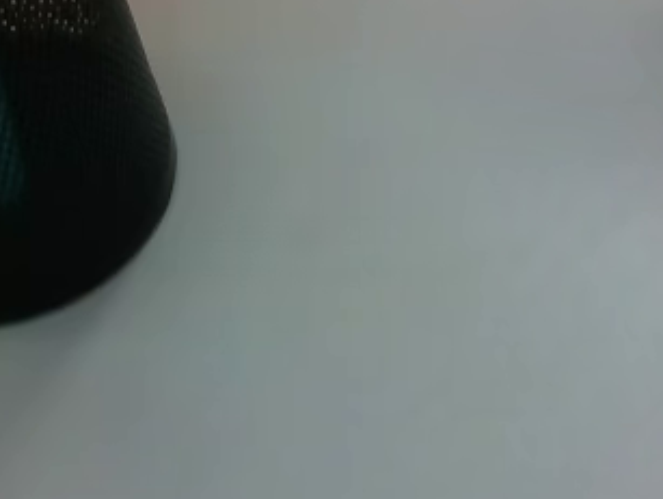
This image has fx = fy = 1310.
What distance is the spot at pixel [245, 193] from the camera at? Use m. 0.294
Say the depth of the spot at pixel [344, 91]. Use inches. 12.1
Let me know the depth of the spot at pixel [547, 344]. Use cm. 26.4
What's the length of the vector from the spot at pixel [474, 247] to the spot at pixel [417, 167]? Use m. 0.024
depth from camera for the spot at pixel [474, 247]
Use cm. 27.9
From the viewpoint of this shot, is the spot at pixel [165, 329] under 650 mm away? Yes
